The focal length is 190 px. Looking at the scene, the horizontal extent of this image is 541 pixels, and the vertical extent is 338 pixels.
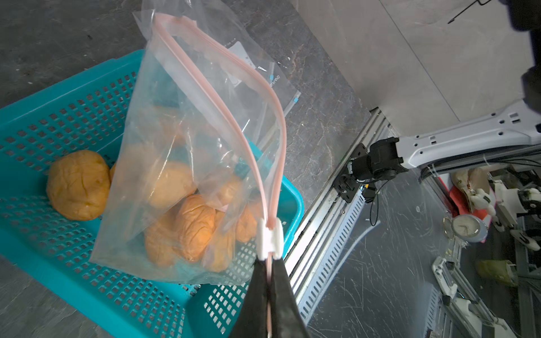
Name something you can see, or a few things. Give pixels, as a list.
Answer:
- white slider (270, 238)
- zipper bag (181, 140)

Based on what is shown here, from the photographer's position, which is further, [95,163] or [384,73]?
[384,73]

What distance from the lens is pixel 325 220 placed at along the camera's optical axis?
0.482 m

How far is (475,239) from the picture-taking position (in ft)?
2.147

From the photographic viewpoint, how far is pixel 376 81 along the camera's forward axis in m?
0.690

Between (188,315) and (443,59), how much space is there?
0.849m

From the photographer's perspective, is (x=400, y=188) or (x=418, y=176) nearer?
(x=400, y=188)

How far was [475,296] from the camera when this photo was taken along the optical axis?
2.130ft

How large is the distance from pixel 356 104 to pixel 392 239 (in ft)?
1.409

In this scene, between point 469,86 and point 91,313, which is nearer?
point 91,313

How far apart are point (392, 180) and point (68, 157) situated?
801mm

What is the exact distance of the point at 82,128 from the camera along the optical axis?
26.6cm

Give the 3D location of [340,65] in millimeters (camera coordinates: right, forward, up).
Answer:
(273, 729, 347)

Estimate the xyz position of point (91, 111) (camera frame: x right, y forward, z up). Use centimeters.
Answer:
(-24.6, 26.1, 6.5)

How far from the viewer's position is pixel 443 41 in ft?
1.756

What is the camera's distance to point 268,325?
0.062 metres

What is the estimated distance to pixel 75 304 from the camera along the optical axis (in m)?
0.181

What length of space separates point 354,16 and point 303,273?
735mm
